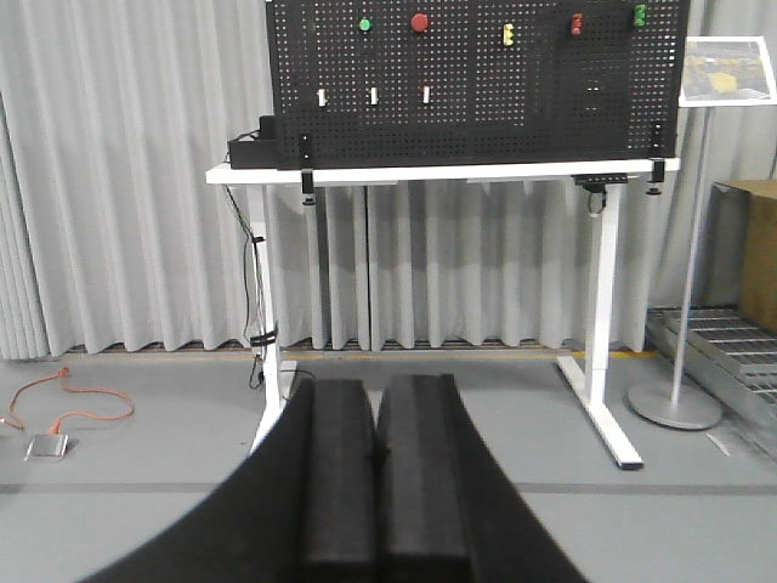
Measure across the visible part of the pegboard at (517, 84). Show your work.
Physical size ~ 96.6 cm
Opposite edges: (273, 84), (679, 84)
Apparent size = 679 - 273 = 406 px
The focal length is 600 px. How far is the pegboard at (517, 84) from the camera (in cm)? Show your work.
Distance = focal length * physical size / apparent size = 600 * 96.6 / 406 = 142.8 cm
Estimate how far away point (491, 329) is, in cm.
239.4
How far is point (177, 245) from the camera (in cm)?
231.8
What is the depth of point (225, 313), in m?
2.411
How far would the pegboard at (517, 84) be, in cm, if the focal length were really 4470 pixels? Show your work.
Distance = focal length * physical size / apparent size = 4470 * 96.6 / 406 = 1063.6 cm
